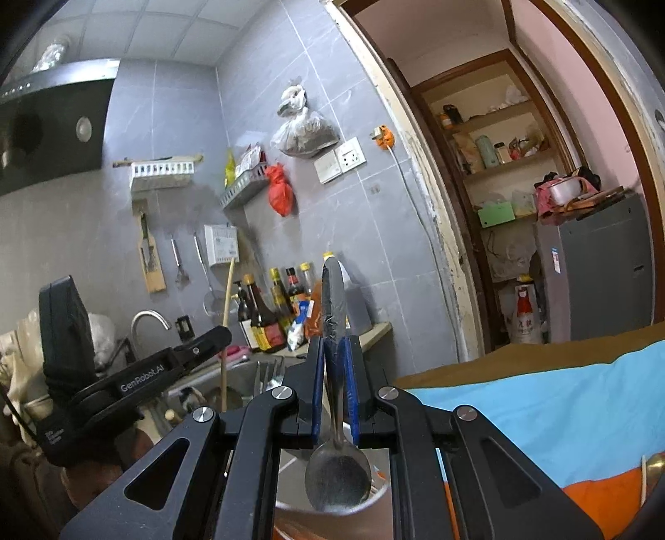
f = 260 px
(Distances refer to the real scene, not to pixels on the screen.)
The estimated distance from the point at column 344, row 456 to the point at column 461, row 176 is 1892 millimetres.
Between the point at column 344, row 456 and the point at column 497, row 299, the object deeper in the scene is the point at column 497, row 299.
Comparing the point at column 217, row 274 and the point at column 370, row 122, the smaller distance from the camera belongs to the point at column 370, row 122.
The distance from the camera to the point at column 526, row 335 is 1156 millimetres.
